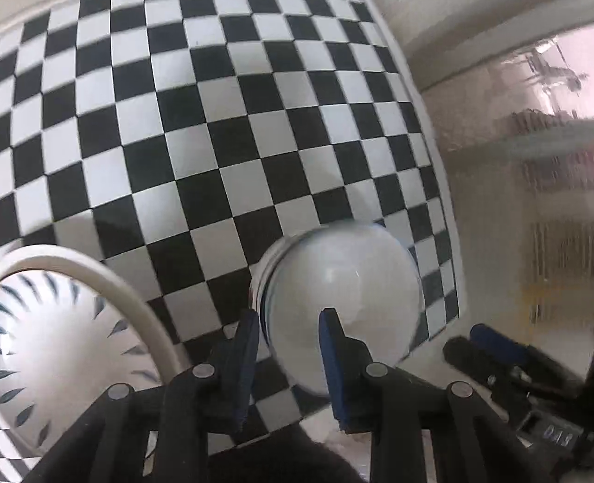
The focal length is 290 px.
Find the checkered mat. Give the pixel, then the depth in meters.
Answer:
(238,121), 0.236 meters

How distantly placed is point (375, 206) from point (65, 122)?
1.040ft

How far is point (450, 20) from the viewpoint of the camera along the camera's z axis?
251 mm

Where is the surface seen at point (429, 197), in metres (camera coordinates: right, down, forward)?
(0.168, -0.055, 0.332)

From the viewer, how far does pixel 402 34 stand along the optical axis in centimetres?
32.3

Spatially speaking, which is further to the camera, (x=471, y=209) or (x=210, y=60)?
(x=471, y=209)

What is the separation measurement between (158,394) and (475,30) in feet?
1.537

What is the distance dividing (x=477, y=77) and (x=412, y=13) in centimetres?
13.6

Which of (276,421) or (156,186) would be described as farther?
(276,421)

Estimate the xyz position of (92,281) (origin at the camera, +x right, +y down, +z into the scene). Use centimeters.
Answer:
(-15.4, 3.1, 17.4)

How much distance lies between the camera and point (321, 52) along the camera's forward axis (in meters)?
0.269

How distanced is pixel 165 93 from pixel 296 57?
0.141 meters

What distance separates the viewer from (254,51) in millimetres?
239

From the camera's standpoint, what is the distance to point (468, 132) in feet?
1.242

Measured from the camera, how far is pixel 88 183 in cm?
18.5

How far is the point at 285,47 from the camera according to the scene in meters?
0.252

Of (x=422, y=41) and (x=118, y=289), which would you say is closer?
(x=118, y=289)

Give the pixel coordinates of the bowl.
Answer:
(345, 298)

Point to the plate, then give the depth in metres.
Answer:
[53, 335], 0.169 metres

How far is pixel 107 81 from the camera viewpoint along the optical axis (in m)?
0.184
